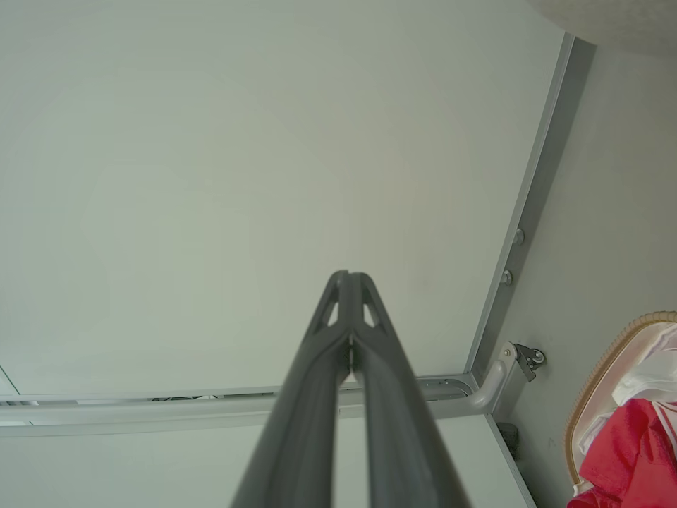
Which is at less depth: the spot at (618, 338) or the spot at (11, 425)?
the spot at (618, 338)

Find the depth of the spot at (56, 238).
63.6 cm

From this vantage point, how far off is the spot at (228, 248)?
69.5 cm

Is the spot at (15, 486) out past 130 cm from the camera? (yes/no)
no

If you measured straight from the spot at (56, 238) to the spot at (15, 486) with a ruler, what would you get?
48.0 cm

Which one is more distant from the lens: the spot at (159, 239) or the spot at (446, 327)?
the spot at (446, 327)

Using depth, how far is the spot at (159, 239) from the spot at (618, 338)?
73.0 cm

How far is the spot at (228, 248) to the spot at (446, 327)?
55.4 cm

